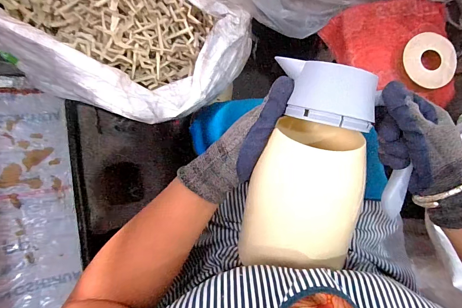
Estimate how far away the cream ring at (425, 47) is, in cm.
48.9
